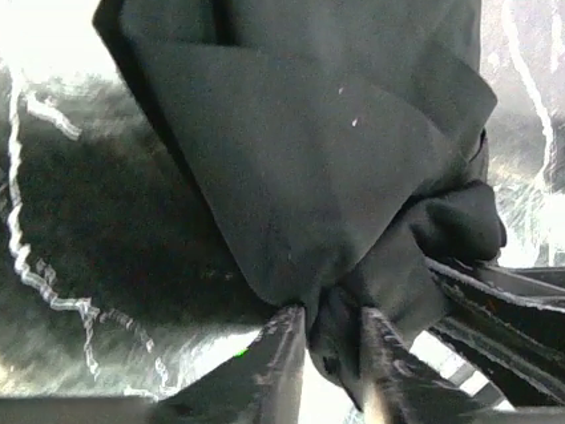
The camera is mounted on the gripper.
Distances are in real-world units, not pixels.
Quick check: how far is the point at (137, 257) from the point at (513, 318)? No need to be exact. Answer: Around 4 in, point to point.
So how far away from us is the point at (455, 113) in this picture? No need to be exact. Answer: The depth is 6 in.
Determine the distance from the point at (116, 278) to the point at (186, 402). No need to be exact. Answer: Around 2 in, point to point.
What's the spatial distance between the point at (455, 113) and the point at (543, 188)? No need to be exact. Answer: Just about 3 in.
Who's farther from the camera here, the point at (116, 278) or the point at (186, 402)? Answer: The point at (116, 278), by depth.
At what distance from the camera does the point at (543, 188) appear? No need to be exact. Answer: Somewhere near 8 in.
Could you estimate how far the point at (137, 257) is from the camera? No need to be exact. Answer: I'd estimate 5 in.
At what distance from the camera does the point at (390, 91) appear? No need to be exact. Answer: Close to 6 in.
